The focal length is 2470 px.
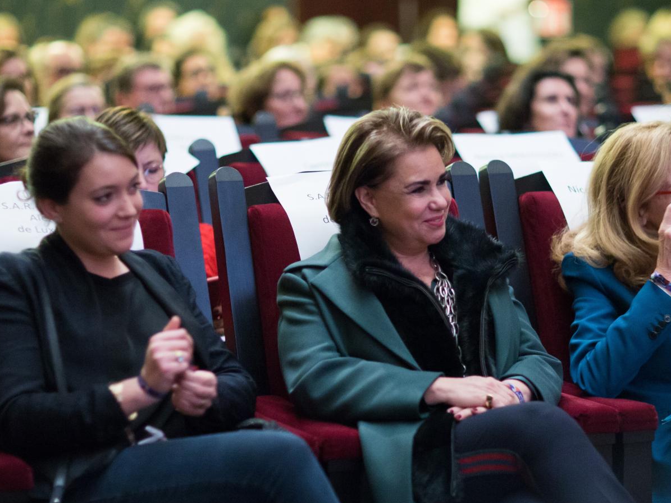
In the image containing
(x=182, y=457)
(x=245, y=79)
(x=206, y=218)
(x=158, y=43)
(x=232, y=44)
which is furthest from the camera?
(x=232, y=44)

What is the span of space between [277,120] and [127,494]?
667 centimetres

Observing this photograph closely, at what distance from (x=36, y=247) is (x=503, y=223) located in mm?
1231

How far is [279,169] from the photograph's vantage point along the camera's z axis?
22.3 ft

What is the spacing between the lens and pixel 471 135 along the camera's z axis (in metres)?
7.15

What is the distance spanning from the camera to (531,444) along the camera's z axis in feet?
13.2

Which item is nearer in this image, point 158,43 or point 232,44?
point 158,43

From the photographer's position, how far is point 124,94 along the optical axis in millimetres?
10314

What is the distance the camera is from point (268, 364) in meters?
4.68

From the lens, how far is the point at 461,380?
4308mm

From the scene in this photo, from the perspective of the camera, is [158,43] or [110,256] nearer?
[110,256]

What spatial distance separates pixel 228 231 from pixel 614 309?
77 cm

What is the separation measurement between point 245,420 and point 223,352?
0.58ft

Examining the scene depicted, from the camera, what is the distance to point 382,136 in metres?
4.59

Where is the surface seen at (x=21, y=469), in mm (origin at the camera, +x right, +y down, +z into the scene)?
(-458, 317, 3609)

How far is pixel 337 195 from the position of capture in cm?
469

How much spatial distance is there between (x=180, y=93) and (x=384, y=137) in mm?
8562

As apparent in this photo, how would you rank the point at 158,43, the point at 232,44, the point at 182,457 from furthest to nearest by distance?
1. the point at 232,44
2. the point at 158,43
3. the point at 182,457

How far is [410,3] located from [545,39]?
2868mm

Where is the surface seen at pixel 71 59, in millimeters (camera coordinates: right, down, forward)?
(-1300, -947, 12193)

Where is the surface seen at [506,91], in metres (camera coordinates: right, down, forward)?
(0.64, -0.60, 9.18)

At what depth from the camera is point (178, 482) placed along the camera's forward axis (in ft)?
12.2

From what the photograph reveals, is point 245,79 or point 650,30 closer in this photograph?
point 245,79
